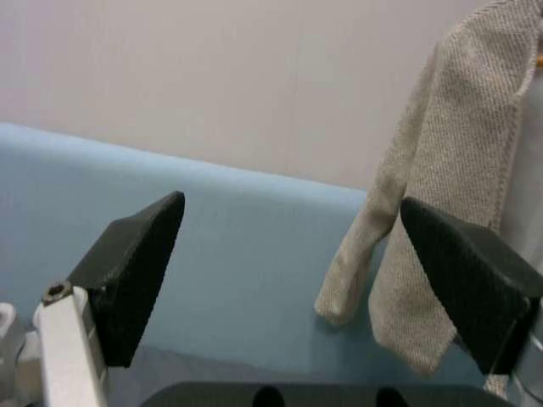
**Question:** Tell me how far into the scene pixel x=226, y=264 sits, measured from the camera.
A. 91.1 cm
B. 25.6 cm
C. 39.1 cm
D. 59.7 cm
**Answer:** C.

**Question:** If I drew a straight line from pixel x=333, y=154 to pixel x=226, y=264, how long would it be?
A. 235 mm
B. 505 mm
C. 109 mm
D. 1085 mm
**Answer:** B.

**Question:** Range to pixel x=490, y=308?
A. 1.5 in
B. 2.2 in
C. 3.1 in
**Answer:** C.

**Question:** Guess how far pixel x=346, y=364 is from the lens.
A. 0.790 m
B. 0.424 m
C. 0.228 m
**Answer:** B.

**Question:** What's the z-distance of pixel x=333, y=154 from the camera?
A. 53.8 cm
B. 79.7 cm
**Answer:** B.

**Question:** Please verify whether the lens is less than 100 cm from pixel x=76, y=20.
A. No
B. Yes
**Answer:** B.

